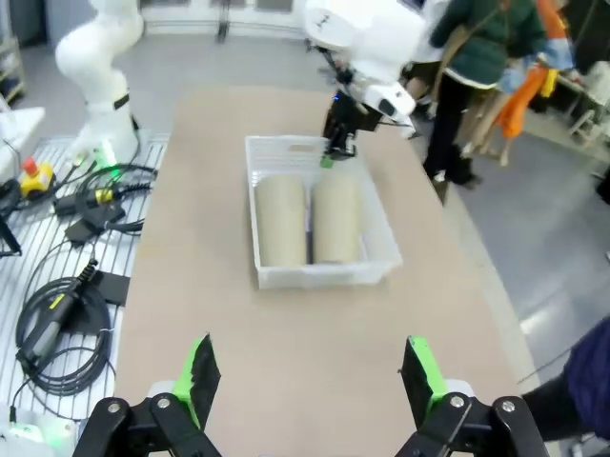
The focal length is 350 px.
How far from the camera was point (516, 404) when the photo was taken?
0.078 m

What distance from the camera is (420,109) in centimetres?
271.9

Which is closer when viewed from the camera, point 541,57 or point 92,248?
point 92,248

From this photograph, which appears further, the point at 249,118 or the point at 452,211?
the point at 452,211

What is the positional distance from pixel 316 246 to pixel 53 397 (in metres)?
0.533

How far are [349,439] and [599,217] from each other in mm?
3506

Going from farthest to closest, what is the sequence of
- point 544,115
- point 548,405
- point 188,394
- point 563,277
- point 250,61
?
1. point 544,115
2. point 250,61
3. point 563,277
4. point 548,405
5. point 188,394

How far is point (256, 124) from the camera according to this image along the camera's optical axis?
777 millimetres

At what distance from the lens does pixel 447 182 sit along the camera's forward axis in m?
2.167

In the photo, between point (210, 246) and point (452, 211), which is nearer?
point (210, 246)

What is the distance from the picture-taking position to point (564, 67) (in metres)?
1.400

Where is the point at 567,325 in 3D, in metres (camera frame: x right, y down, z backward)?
(1.559, 0.512, -1.601)

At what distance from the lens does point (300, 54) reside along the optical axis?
10.686ft

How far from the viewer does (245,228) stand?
571 mm

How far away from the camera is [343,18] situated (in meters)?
0.397

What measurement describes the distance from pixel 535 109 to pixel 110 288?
198.49 inches

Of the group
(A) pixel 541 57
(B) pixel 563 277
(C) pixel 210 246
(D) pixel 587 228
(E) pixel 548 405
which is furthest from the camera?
(D) pixel 587 228

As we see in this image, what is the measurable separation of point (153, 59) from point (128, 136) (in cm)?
266.2

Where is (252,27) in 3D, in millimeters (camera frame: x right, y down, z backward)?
(-612, -2384, -3338)

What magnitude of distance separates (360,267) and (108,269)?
1.650ft

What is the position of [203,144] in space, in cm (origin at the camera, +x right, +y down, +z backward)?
(-22.1, -20.4, -70.0)

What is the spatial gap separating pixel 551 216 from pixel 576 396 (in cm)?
225.6

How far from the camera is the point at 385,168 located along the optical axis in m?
0.747
